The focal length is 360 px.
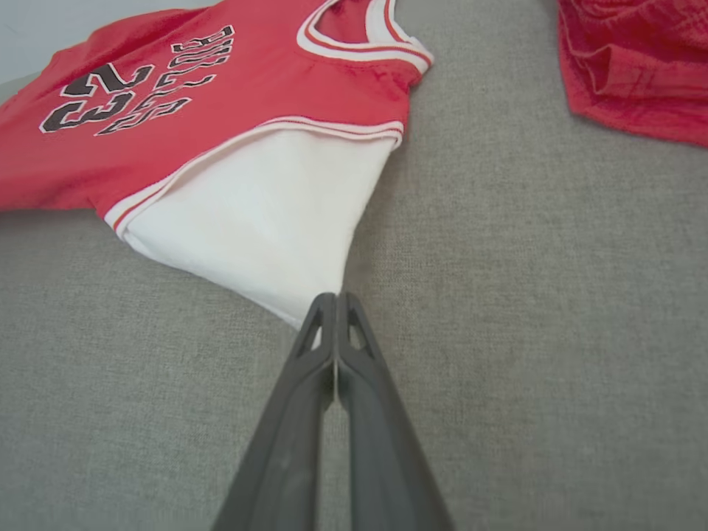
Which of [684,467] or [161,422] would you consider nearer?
[684,467]

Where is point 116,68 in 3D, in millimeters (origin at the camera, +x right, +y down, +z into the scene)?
(-207, -172, 303)

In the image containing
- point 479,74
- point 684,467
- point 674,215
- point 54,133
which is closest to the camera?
point 684,467

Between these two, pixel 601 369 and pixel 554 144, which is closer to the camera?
pixel 601 369

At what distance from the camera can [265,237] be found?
0.147m

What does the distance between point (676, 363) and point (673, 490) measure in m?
0.040

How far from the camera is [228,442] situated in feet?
0.470

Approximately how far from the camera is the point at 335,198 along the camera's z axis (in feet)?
0.501

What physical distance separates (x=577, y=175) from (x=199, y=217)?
16.7cm

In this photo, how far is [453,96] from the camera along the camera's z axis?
0.193 m

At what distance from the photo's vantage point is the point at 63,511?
15.9 centimetres

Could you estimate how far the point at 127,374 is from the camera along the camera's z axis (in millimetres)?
168

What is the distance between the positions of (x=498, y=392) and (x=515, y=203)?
79 mm

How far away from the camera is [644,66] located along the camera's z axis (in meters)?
0.144

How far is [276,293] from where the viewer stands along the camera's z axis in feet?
0.447

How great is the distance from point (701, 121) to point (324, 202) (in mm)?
162

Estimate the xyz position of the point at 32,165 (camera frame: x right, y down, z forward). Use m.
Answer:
(-0.200, -0.062, 0.214)

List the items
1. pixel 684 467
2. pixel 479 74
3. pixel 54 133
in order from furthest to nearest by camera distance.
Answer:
pixel 54 133
pixel 479 74
pixel 684 467

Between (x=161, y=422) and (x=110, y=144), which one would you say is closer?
(x=161, y=422)

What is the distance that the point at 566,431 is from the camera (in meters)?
0.122

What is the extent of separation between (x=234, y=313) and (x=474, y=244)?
11.1 centimetres

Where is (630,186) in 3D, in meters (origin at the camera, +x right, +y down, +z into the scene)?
(0.114, -0.033, 0.149)

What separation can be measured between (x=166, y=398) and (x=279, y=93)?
0.561 feet
